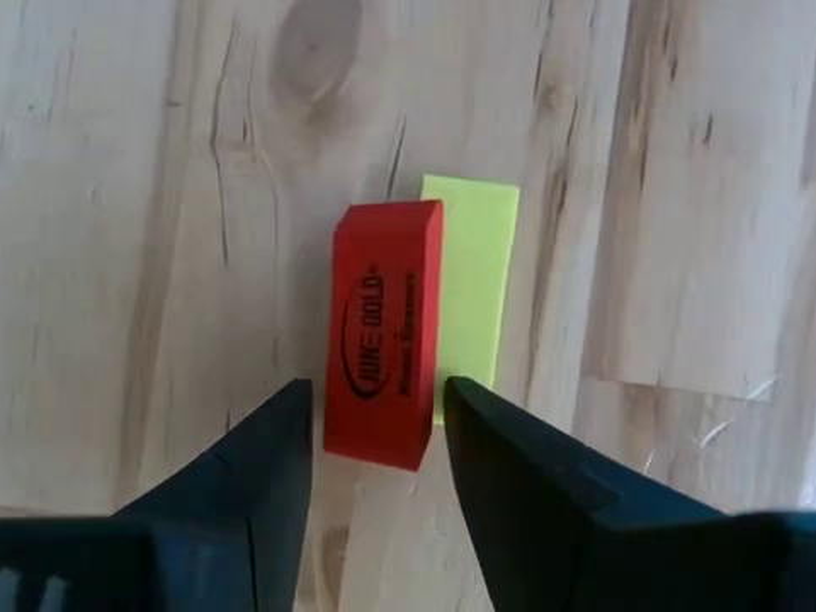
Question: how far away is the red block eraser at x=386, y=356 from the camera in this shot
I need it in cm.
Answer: 9.7 cm

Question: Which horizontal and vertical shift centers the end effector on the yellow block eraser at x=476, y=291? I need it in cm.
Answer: 1.7 cm right, 2.2 cm up

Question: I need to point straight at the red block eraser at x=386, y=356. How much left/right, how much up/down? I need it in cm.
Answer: 0.1 cm left, 1.4 cm up

